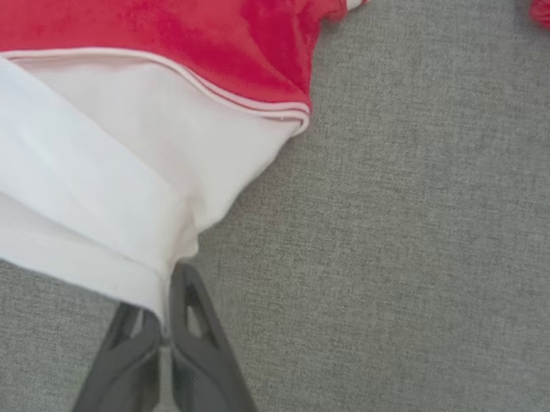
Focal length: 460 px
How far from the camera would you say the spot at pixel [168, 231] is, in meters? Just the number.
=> 0.10
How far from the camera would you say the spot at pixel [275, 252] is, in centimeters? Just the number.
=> 16
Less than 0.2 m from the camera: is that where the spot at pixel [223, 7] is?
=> Yes
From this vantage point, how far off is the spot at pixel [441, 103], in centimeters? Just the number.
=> 18
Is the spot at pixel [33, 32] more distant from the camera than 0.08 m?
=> Yes
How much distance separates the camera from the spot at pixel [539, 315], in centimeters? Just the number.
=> 17
